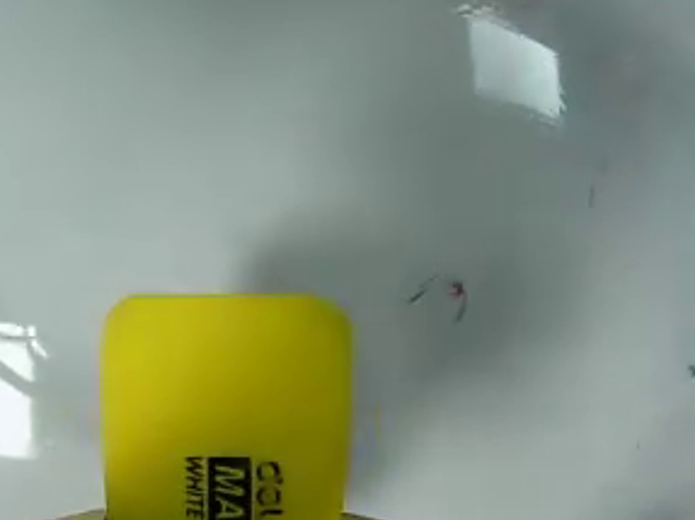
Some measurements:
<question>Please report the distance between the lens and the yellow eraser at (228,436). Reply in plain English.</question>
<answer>87 millimetres from the camera.</answer>
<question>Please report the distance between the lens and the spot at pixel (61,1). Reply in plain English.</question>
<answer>171 millimetres from the camera.</answer>
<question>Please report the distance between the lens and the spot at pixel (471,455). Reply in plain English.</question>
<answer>215 millimetres from the camera.</answer>
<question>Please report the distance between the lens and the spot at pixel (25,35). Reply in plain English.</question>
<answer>166 millimetres from the camera.</answer>
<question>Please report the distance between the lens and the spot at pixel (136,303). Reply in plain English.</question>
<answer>87 millimetres from the camera.</answer>
